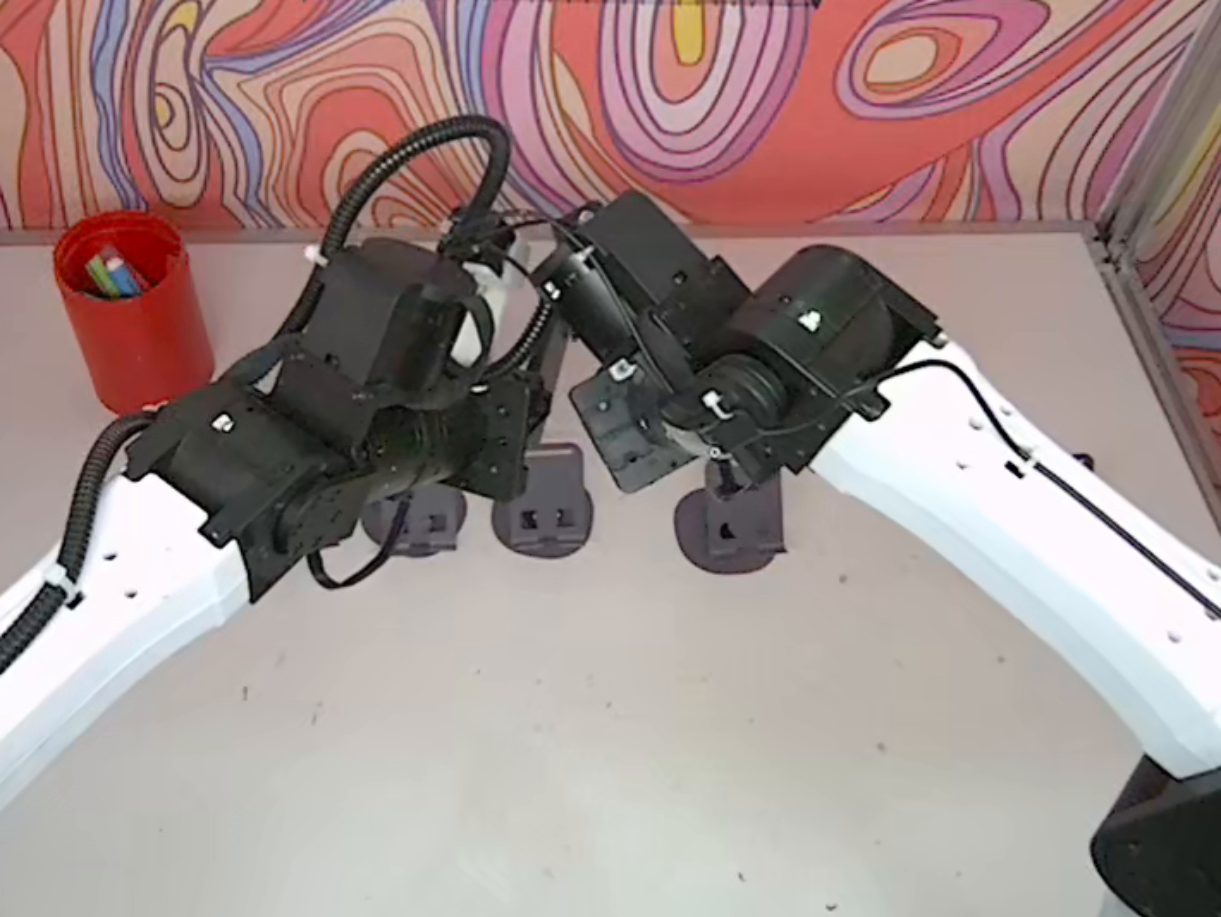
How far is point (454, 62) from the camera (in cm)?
112.3
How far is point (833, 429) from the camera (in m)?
0.486
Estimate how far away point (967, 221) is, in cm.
127.6
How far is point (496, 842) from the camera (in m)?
0.860
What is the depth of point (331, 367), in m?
0.554
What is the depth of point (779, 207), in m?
1.236
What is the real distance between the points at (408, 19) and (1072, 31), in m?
0.581
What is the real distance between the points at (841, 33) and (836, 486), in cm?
71.6
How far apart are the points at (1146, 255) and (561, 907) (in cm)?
86.8
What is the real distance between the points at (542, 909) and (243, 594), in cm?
45.2
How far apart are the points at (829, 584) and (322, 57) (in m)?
0.618
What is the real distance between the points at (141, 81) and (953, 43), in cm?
72.6
